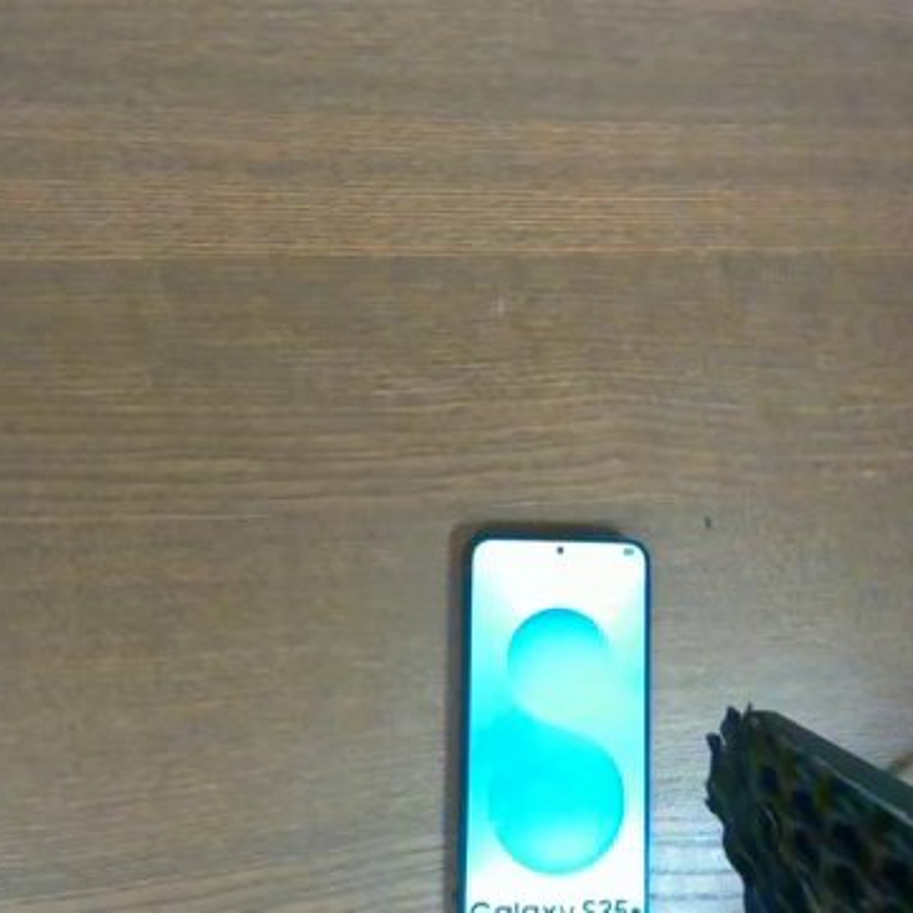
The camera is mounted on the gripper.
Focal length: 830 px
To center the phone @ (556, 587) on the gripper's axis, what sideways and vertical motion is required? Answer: Right 0.083 m; down 0.119 m
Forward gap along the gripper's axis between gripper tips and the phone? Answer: 0.203 m
